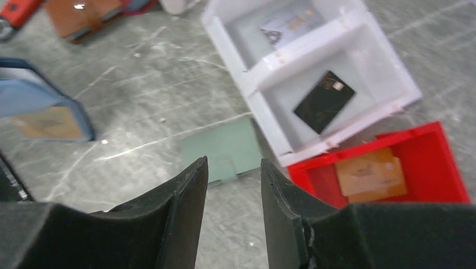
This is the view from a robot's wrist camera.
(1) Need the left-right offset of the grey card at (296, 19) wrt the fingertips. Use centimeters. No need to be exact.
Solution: 9 centimeters to the right to line up with the grey card at (296, 19).
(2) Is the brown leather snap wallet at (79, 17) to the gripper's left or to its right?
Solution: Left, no doubt.
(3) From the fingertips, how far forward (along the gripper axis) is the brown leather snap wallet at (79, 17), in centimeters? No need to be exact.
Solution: About 28 centimeters, forward only.
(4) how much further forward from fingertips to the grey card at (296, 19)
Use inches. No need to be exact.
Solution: It's 12 inches.
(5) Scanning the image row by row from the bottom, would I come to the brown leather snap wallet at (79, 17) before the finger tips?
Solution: No.
